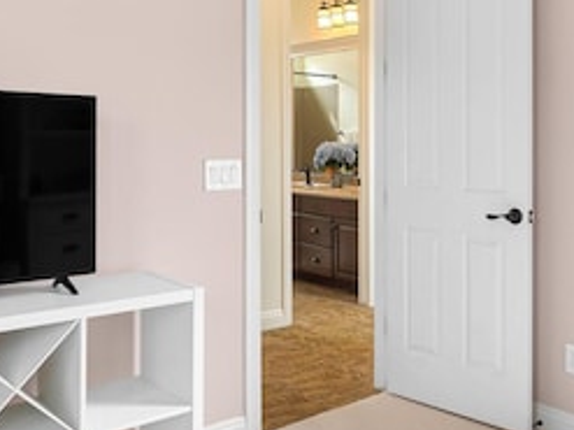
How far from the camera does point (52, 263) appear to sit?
7.70 feet

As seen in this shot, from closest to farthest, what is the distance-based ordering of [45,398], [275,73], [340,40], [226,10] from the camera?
[45,398], [226,10], [275,73], [340,40]

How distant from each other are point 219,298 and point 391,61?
1.37 metres

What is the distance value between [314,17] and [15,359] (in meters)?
4.76

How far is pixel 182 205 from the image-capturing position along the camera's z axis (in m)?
2.85

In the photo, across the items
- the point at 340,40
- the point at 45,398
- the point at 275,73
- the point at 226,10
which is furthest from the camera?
the point at 340,40

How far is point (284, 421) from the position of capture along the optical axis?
3.32 m

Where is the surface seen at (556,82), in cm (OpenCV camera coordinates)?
(111, -54, 289)

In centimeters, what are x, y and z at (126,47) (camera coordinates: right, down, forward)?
(-56, -60, 266)

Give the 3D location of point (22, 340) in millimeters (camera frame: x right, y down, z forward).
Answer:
(-757, 352, 2279)

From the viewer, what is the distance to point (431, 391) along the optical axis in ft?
11.2

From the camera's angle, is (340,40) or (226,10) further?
(340,40)

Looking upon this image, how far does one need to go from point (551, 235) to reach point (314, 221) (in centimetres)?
325

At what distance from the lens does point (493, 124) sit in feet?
9.87

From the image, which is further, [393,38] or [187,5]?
[393,38]

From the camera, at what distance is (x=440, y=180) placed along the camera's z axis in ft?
10.7

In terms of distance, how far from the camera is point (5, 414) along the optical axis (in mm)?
2392

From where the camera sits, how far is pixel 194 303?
2.36 m

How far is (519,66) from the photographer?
113 inches

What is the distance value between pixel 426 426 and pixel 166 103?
173cm

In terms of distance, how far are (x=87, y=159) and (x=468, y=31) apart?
1.68 metres

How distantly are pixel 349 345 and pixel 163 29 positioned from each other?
2.42 meters

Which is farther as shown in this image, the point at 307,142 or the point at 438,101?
the point at 307,142
